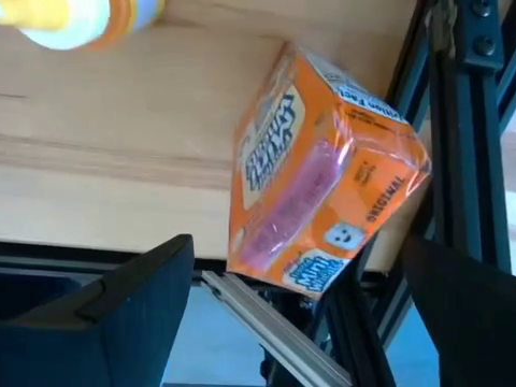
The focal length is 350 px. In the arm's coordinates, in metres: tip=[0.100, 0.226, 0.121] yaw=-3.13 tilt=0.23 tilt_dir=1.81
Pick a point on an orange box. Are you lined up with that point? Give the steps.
Orange box: at (325, 204)
Where the gripper would land: (297, 223)
Error right in the picture ≈ 0.009 m
Error up in the picture ≈ 0.009 m
Picture right, in the arm's axes = (cos(yaw), sin(yaw)) = (cos(-3.13), sin(-3.13)) = (-1.000, -0.012)
Picture up, in the arm's axes = (-sin(yaw), cos(yaw)) = (0.012, -1.000)
Move = error right · picture right + error up · picture up = 0.009 · (-1.000, -0.012) + 0.009 · (0.012, -1.000) = (-0.009, -0.009) m
Target = tip + move = (0.100, 0.226) + (-0.009, -0.009) = (0.091, 0.217) m
Length of the move = √((-0.009)² + (-0.009)²) = 0.013 m
Lined up (within 0.02 m)? 0.013 < 0.02, so yes
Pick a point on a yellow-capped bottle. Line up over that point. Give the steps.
Yellow-capped bottle: at (68, 22)
Where the gripper would land: (297, 223)
Error right in the picture ≈ -0.069 m
Error up in the picture ≈ 0.061 m
Picture right, in the arm's axes = (cos(yaw), sin(yaw)) = (cos(-3.13), sin(-3.13)) = (-1.000, -0.012)
Picture up, in the arm's axes = (-sin(yaw), cos(yaw)) = (0.012, -1.000)
Move = error right · picture right + error up · picture up = -0.069 · (-1.000, -0.012) + 0.061 · (0.012, -1.000) = (0.070, -0.060) m
Target = tip + move = (0.100, 0.226) + (0.070, -0.060) = (0.170, 0.166) m
Length of the move = √(0.070² + (-0.060)²) = 0.092 m
Lined up before the move (within 0.02 m)? 0.092 ≥ 0.02, so no
